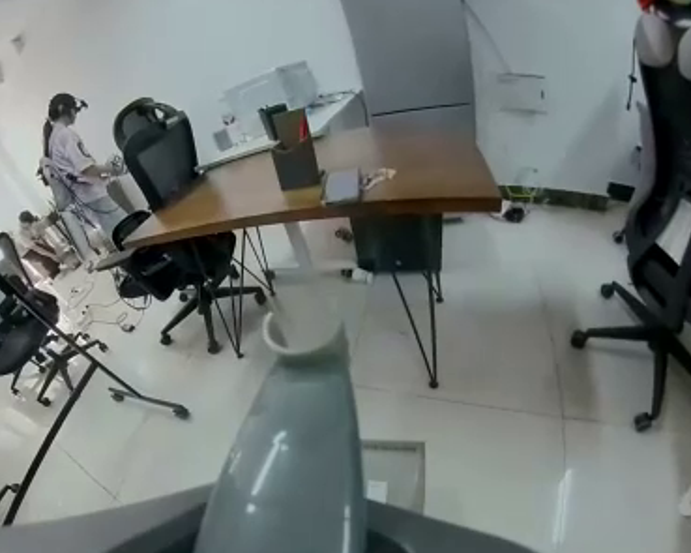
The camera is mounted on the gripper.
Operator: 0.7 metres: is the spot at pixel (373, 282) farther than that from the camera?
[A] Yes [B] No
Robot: A
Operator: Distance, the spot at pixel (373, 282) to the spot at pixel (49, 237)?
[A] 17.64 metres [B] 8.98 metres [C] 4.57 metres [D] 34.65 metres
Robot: C
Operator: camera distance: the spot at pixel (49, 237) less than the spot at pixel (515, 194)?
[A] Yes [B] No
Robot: B
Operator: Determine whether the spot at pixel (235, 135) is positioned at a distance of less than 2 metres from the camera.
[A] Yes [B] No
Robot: A
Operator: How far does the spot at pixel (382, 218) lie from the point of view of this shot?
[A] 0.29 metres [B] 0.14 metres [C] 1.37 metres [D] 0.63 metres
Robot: C
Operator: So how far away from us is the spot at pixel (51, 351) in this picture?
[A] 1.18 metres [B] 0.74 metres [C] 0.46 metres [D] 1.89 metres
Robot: A
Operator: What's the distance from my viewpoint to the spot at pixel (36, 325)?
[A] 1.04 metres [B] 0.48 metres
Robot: A
